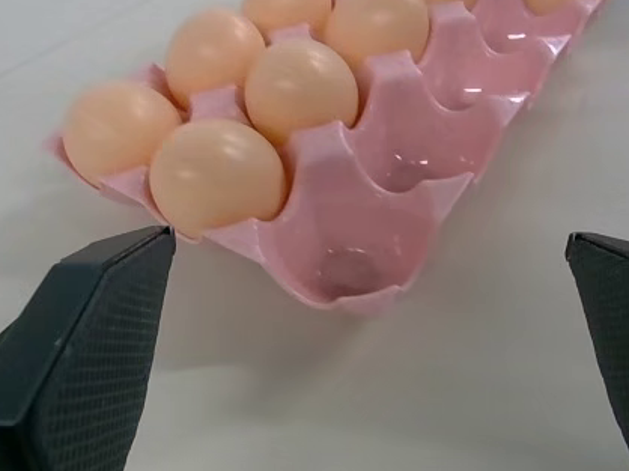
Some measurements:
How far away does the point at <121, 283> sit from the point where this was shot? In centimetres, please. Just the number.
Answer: 7.8
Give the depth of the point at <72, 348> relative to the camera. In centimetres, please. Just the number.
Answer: 6.6
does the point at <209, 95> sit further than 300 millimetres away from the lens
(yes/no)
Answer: no
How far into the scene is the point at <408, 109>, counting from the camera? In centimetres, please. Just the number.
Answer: 18.0
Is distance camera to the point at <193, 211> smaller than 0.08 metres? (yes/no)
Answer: no
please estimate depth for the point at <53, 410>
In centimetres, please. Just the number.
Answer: 6.2
